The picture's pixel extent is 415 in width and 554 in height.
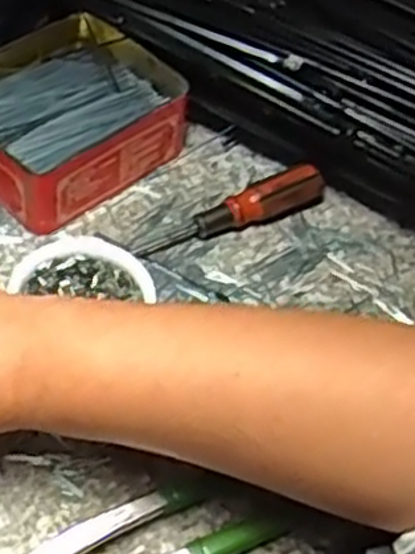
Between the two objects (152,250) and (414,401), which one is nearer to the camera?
(414,401)

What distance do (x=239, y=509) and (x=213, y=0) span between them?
28.7cm

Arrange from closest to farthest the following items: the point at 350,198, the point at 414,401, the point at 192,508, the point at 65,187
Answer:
the point at 414,401 → the point at 192,508 → the point at 65,187 → the point at 350,198

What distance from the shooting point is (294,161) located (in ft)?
1.83

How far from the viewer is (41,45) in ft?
1.84

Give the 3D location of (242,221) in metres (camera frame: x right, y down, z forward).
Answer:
(0.020, -0.032, 0.519)

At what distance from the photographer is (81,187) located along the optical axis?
50.2 centimetres

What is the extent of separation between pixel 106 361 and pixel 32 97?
245mm

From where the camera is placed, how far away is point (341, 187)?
0.55m

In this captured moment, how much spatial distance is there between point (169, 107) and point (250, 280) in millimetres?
112

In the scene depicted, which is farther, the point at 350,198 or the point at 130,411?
the point at 350,198

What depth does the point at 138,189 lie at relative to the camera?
21.17 inches

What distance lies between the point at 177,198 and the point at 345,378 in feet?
0.75

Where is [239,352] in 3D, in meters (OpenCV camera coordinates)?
(0.012, 0.028, 0.347)

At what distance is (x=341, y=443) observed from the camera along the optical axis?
13.22 inches

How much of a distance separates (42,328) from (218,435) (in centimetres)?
8.0

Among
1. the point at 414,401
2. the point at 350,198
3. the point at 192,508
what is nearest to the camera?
the point at 414,401

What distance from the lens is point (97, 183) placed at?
1.679 feet

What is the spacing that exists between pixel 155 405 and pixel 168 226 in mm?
193

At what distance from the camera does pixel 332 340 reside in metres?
0.34

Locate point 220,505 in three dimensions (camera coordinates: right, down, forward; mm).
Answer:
(5, 104, 421)

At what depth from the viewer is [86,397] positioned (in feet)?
1.15

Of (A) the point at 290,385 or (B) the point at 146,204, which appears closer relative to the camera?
(A) the point at 290,385
